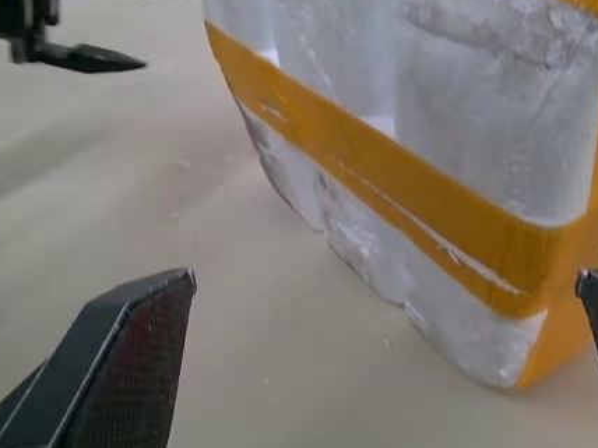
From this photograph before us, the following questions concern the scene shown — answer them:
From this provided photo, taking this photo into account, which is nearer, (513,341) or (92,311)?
(92,311)

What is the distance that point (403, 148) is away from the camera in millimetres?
210

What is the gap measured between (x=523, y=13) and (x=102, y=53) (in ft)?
1.283

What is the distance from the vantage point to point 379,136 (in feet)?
0.720

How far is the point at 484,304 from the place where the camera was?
215 mm

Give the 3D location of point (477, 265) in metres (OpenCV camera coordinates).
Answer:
(0.068, 0.016, 0.207)

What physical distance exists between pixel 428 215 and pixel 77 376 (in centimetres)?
17.8

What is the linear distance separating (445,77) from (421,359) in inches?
6.98

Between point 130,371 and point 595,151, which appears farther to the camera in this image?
point 595,151

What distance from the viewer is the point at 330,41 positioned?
214mm

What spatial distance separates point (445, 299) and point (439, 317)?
0.022 metres

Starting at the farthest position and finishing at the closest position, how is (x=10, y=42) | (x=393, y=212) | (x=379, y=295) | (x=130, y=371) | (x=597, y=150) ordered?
(x=10, y=42) > (x=379, y=295) > (x=393, y=212) > (x=597, y=150) > (x=130, y=371)

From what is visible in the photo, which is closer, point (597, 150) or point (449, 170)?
point (597, 150)

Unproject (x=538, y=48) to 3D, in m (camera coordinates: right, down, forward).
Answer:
(0.058, -0.042, 0.133)

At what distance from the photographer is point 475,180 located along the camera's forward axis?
0.180 meters

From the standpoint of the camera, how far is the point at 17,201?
1.509 feet

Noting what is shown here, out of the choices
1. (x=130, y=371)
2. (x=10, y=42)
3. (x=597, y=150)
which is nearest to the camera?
(x=130, y=371)

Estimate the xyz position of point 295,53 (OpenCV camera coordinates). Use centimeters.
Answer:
(-0.1, -7.4, 24.5)

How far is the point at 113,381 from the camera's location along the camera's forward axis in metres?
0.067

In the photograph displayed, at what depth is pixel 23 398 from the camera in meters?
0.062

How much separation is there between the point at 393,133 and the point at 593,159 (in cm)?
7.6

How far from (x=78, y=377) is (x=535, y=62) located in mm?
125

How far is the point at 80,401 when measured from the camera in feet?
0.199
